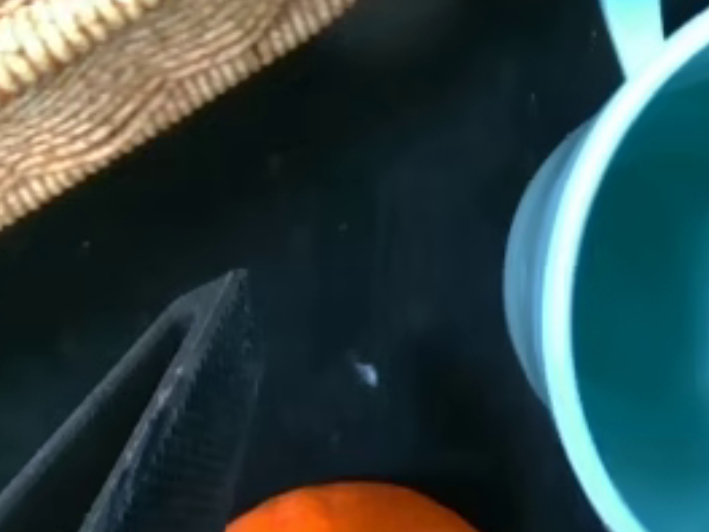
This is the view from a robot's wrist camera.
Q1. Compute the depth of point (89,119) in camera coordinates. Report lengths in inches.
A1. 6.5

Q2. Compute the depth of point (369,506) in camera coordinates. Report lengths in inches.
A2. 6.1

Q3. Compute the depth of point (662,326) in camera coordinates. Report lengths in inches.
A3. 6.6

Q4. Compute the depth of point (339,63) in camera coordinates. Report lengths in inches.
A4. 7.3

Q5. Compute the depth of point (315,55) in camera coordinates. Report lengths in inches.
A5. 7.3

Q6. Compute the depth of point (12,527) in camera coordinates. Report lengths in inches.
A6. 3.3

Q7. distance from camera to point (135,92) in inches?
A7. 6.6

